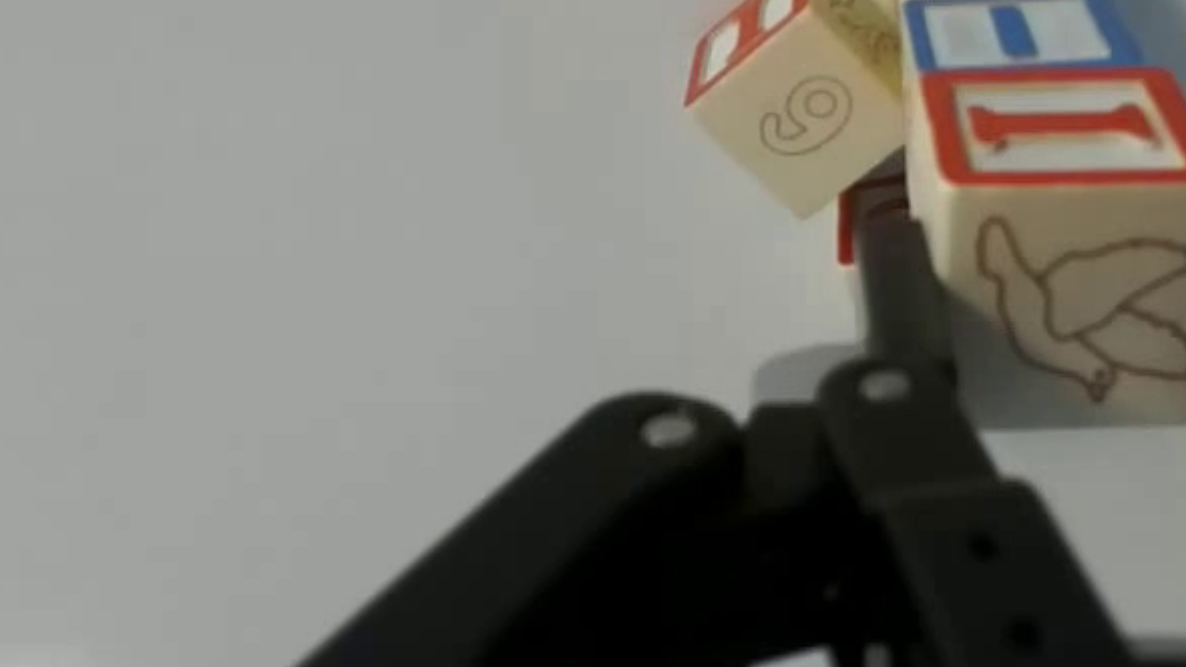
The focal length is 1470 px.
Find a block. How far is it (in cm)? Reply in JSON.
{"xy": [795, 105], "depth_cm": 24.9}
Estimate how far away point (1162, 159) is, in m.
0.155
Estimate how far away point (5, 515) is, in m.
0.337
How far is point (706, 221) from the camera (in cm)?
29.4
